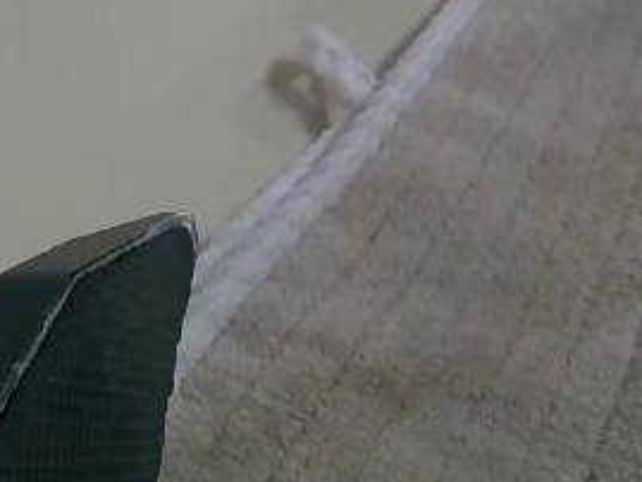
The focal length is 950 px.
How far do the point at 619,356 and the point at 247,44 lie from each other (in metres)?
0.133

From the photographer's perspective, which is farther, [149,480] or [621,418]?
[621,418]

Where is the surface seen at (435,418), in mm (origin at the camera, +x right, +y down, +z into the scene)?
(21, 32, 172)

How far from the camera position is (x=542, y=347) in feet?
0.611

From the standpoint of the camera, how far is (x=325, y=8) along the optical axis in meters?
0.274

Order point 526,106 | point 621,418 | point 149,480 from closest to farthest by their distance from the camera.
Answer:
point 149,480
point 621,418
point 526,106

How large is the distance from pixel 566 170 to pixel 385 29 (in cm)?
7.3

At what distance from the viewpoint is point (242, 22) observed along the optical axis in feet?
0.873

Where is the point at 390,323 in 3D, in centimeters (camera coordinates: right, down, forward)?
(1.4, 1.6, 18.8)

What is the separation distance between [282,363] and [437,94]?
9.8 centimetres

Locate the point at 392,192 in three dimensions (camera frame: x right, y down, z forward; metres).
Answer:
(0.017, -0.011, 0.216)

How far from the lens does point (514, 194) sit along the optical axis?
0.218 metres

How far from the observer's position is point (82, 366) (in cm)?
7.7

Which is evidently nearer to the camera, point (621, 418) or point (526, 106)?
point (621, 418)

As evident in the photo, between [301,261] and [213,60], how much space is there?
79 millimetres

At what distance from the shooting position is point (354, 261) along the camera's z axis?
19.9cm

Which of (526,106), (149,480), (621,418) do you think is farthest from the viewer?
(526,106)

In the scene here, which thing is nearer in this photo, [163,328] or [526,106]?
[163,328]

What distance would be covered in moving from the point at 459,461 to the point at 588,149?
0.329 ft

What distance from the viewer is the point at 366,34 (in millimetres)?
264

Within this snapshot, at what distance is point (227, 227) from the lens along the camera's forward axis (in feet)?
0.674

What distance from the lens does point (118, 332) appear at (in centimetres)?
8.4
